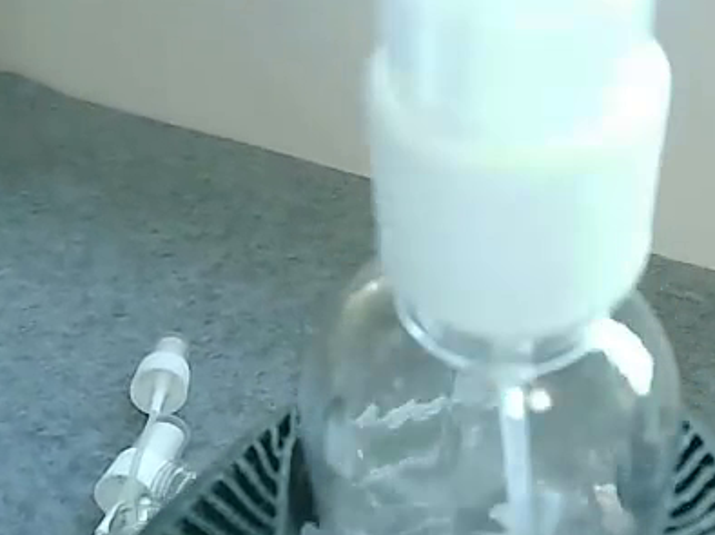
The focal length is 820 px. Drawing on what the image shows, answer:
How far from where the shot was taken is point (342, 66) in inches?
22.31

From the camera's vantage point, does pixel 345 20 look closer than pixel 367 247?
No

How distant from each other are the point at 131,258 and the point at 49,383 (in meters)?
0.098

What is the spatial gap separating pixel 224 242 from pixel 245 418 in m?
0.141

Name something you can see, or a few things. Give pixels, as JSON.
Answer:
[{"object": "clear bottle", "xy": [485, 497]}]

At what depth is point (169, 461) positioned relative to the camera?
316mm

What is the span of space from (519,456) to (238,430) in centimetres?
25.3

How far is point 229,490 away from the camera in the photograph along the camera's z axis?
9.9cm

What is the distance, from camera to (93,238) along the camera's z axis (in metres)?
0.463

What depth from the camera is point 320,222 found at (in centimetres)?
47.4

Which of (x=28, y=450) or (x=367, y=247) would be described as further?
(x=367, y=247)

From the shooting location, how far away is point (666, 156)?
0.462m

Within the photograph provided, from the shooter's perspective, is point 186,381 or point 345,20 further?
point 345,20

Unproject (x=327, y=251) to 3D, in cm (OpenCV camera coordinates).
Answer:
(-1.6, -0.9, 44.9)

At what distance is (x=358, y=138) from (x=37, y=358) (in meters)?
0.284

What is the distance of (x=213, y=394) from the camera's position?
35.5cm

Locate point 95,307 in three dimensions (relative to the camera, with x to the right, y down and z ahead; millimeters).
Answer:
(-124, 19, 408)

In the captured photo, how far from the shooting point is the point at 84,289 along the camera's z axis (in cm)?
42.1
